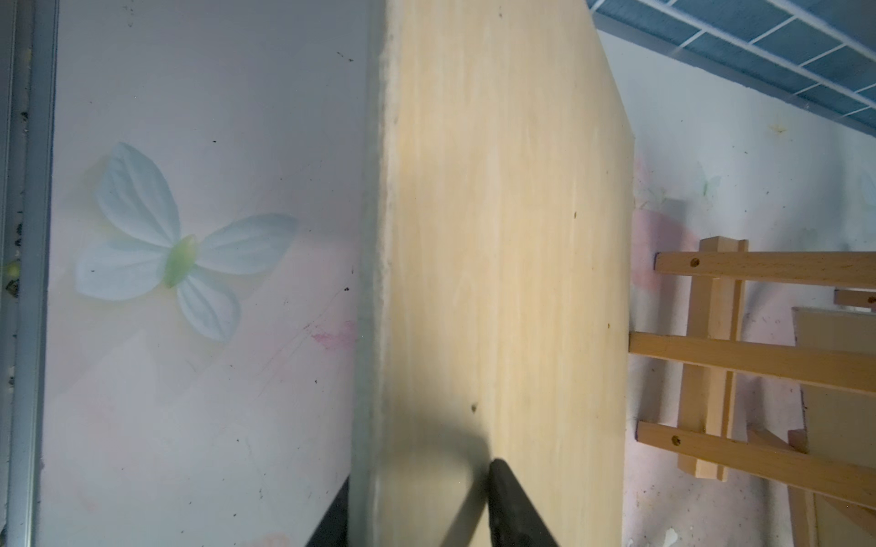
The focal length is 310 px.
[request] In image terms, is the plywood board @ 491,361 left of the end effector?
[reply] Nope
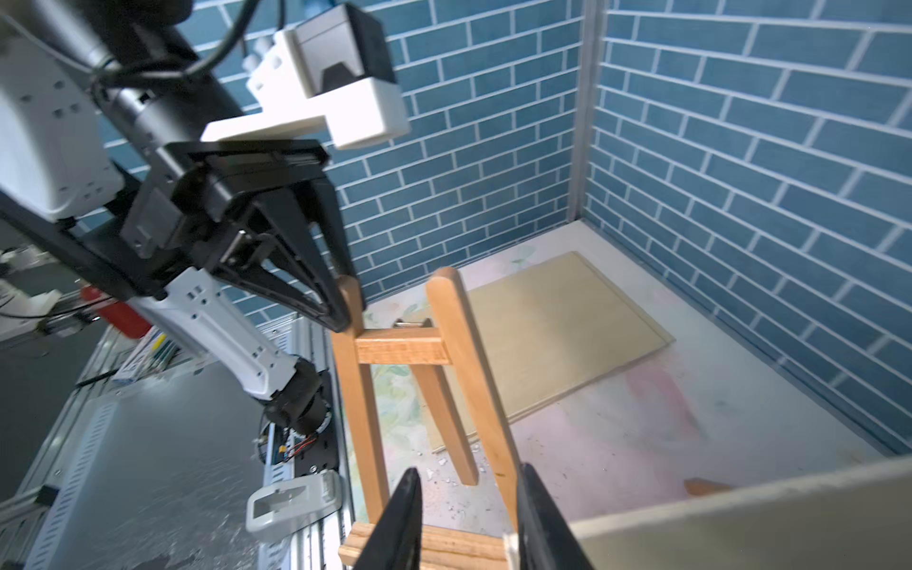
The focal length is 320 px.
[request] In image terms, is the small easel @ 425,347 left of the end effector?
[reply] Yep
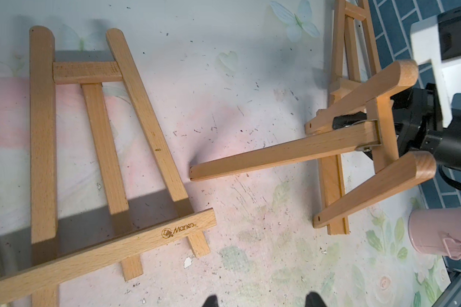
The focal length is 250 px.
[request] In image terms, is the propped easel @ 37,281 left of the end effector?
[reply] Yep
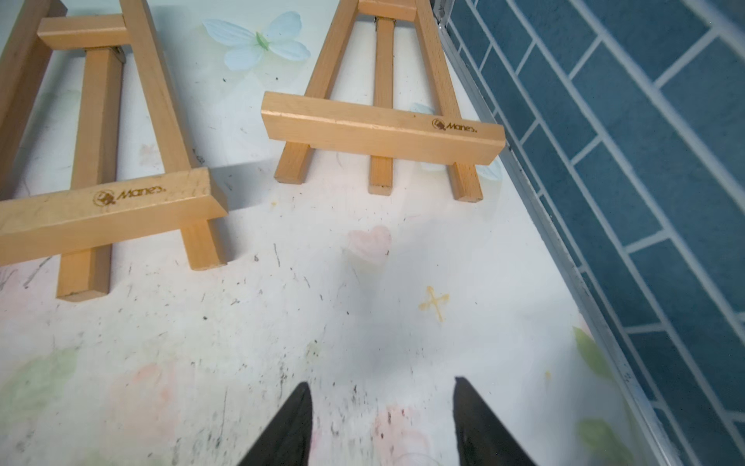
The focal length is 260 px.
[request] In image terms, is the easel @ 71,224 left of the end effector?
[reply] Yep
